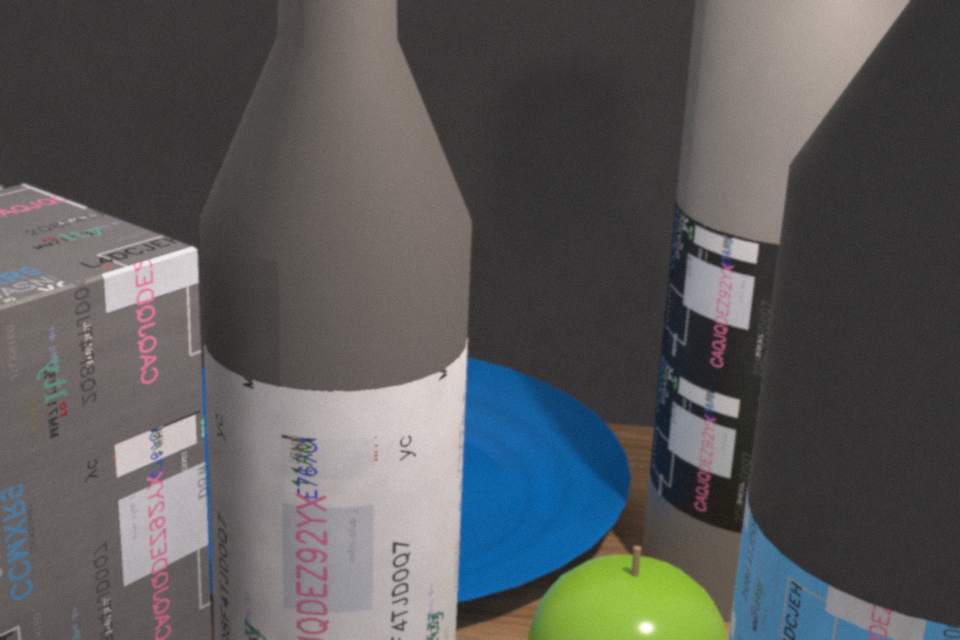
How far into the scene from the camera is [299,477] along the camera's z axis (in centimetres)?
39.5

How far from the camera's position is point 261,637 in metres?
0.420

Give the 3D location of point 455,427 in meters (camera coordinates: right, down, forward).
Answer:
(-0.007, 0.031, 0.416)

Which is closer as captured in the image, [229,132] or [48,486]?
[48,486]

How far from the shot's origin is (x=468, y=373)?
0.715 m

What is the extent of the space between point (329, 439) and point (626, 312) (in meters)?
0.667

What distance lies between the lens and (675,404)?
1.785ft

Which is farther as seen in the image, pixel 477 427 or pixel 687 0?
pixel 687 0

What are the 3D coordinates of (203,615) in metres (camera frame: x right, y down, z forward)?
(-0.076, 0.081, 0.395)

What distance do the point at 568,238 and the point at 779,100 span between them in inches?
21.52

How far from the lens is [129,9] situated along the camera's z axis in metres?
0.997

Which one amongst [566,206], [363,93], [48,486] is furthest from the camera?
[566,206]

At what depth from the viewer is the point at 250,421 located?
0.395 m

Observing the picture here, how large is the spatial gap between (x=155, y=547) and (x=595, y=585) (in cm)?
15.5

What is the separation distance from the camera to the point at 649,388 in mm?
1060

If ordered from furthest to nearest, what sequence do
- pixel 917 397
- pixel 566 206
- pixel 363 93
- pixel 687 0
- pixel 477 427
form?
pixel 566 206 > pixel 687 0 > pixel 477 427 > pixel 363 93 > pixel 917 397

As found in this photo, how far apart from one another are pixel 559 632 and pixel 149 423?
165 millimetres

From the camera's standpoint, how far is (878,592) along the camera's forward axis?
0.290m

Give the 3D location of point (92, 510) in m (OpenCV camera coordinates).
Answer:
(-0.095, 0.047, 0.353)

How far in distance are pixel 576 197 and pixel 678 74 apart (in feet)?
0.364

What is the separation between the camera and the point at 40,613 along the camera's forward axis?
0.349 meters

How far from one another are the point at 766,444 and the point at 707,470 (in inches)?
8.99
